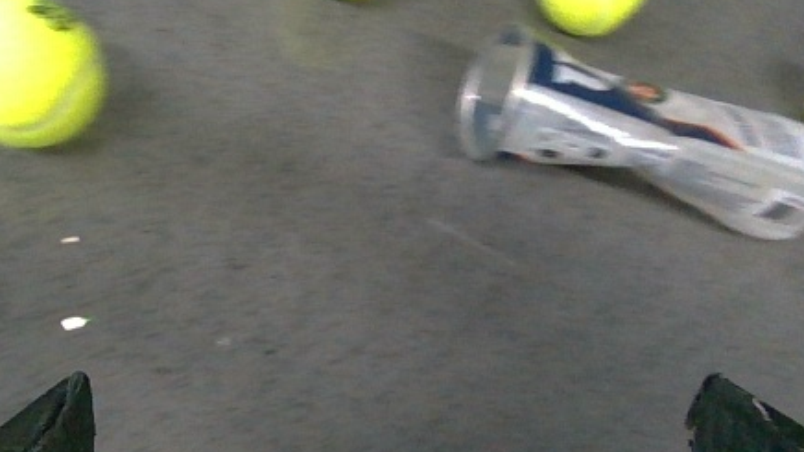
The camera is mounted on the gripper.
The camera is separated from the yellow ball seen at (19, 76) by 28.8 cm.
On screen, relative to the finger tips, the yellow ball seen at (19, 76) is higher.
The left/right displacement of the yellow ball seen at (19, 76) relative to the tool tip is 12.7 cm left.
